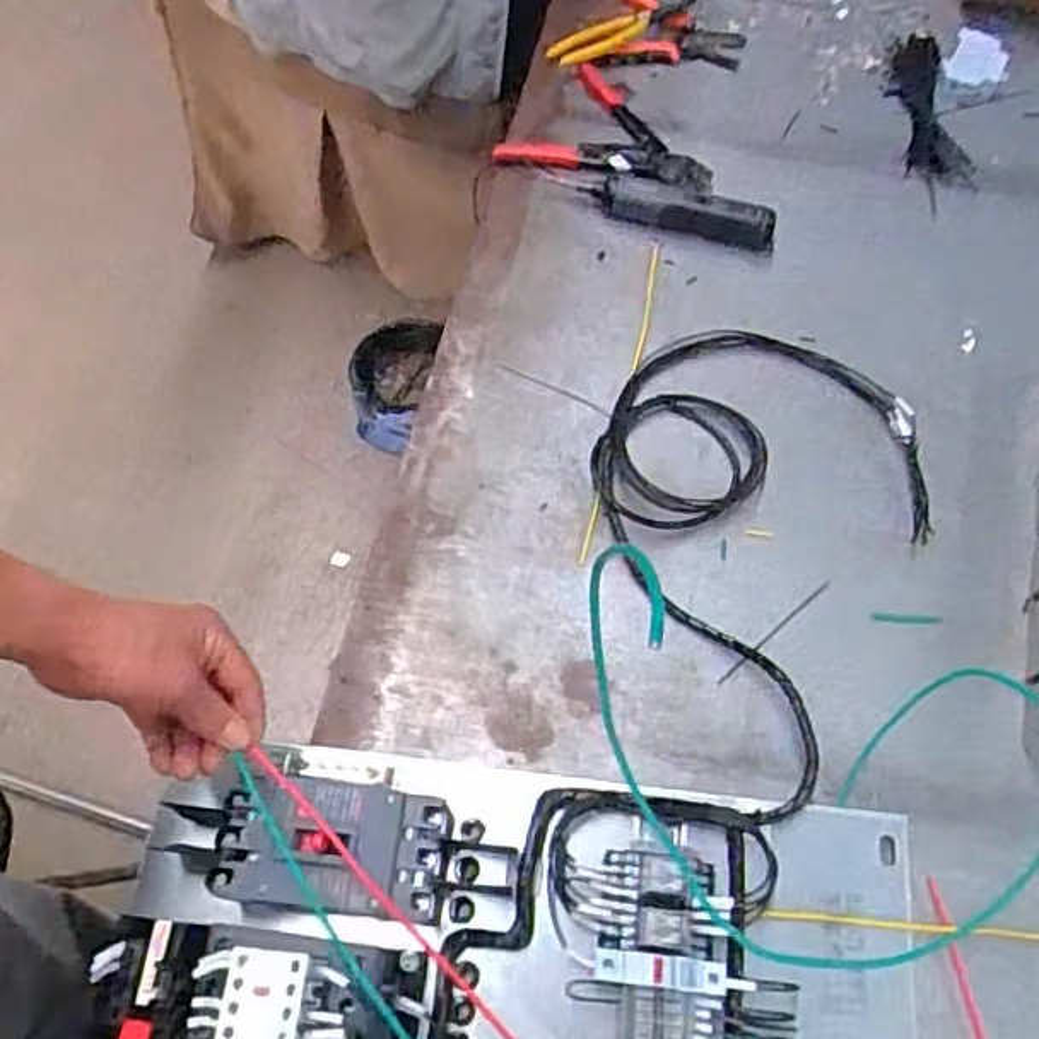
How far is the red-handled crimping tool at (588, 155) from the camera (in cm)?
91.4
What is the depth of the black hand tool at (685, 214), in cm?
86.6
